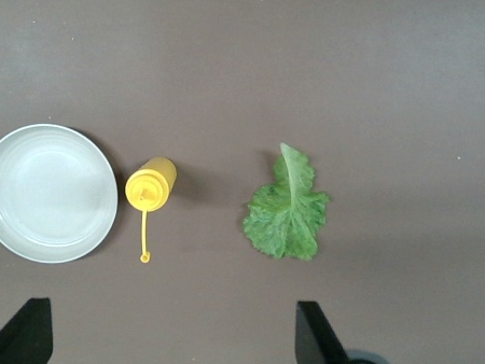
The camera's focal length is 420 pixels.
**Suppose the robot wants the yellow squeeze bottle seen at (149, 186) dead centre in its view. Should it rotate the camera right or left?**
left

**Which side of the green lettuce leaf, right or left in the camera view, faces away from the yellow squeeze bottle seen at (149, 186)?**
right

